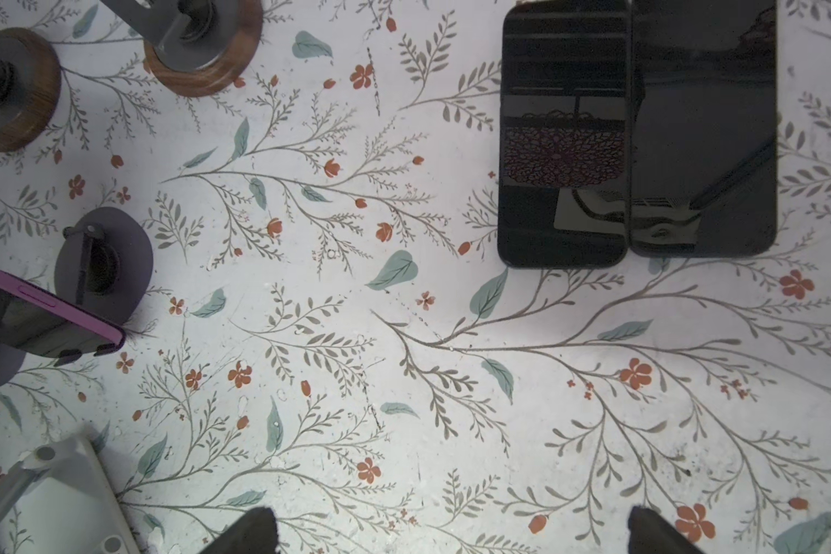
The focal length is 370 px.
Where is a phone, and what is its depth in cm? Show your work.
Position in the image: (564, 49)
Opposite edges: (500, 132), (625, 134)
Span in the image = √((625 − 500)² + (134 − 132)²) = 125 px
Real span ≈ 7.0 cm
Depth = focal length × real span ÷ span in the image = 370 × 7.0 ÷ 125 = 20.7 cm
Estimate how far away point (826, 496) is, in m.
0.182
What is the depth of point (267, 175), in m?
0.250
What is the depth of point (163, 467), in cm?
24.8
